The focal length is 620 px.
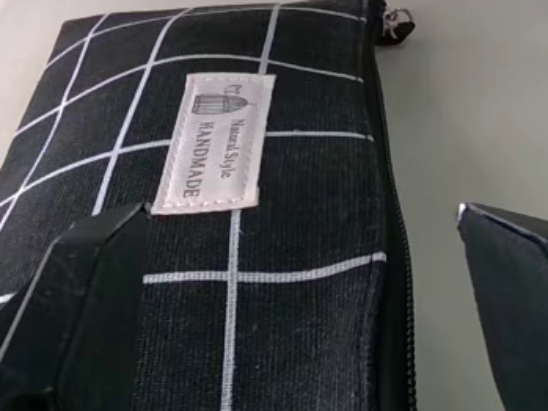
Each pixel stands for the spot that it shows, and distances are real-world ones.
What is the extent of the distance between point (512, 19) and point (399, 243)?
0.156 m

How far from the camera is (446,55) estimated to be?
9.54 inches

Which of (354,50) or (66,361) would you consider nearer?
(66,361)

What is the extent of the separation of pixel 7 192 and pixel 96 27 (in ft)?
0.287

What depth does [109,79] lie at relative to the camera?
0.683 feet

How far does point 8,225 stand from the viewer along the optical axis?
179 millimetres

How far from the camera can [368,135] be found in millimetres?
170

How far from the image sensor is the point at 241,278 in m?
0.134

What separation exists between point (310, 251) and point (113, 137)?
7.8 centimetres

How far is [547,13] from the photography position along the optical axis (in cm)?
25.0

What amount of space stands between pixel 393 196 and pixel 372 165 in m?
0.010

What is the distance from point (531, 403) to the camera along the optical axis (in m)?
0.080

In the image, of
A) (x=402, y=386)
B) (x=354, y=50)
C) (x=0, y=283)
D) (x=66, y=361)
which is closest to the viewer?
(x=66, y=361)

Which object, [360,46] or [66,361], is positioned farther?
[360,46]

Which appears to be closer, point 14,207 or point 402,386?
point 402,386

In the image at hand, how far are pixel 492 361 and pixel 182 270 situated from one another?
70 millimetres

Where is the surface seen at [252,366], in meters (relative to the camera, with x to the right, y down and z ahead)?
(-0.005, 0.032, 0.123)

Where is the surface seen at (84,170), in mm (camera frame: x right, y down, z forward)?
(-56, -10, 178)

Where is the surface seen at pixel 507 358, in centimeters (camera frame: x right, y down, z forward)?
(3.3, 2.2, 8.7)

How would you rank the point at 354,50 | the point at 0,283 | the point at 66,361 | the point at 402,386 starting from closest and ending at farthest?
the point at 66,361 < the point at 402,386 < the point at 0,283 < the point at 354,50

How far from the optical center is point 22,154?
0.676 ft

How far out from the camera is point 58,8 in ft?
1.218

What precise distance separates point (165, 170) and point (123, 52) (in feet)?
0.241
